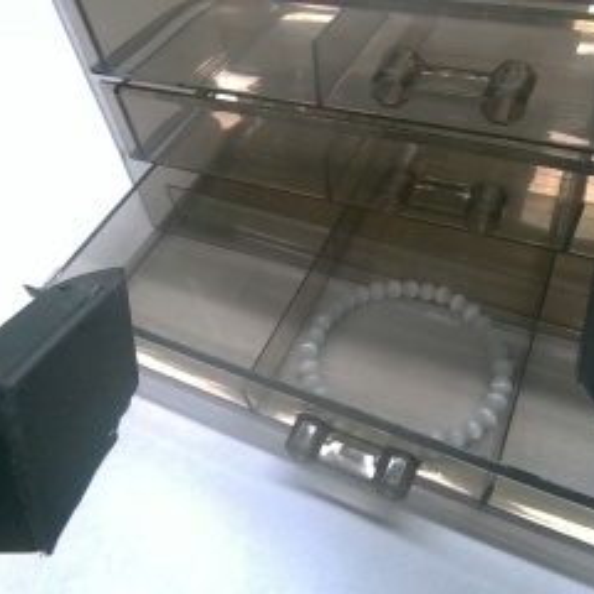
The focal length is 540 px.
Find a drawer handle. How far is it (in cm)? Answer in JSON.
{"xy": [503, 87], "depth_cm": 11.7}
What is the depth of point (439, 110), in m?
0.13
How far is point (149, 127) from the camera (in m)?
0.18
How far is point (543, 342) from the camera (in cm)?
17.7
